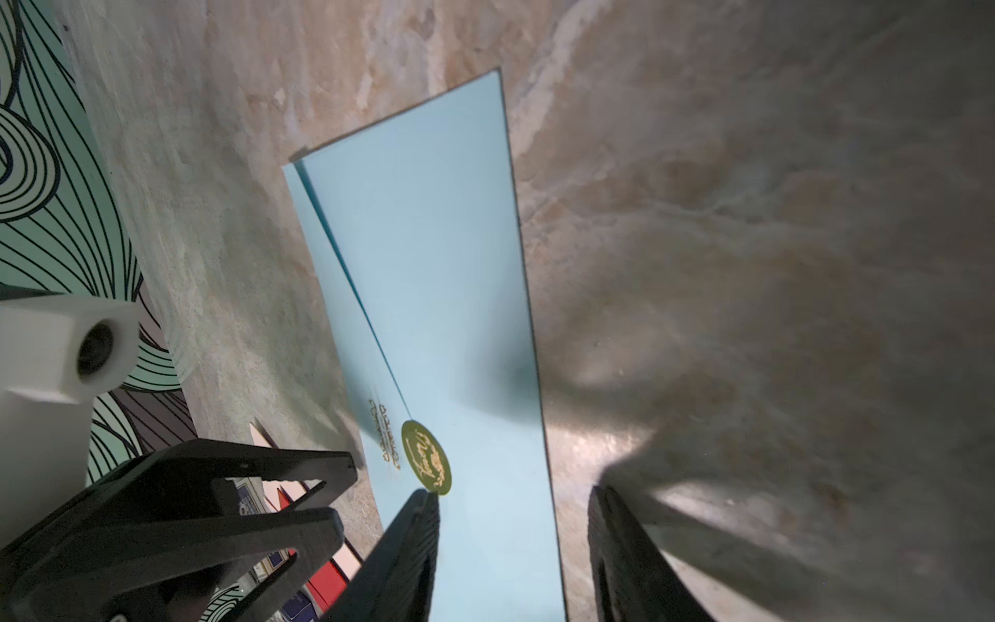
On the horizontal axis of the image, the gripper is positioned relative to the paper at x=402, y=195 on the right.
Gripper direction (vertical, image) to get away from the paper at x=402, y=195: down.
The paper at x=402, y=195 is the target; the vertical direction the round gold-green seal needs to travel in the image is up.
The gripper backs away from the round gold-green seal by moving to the right.
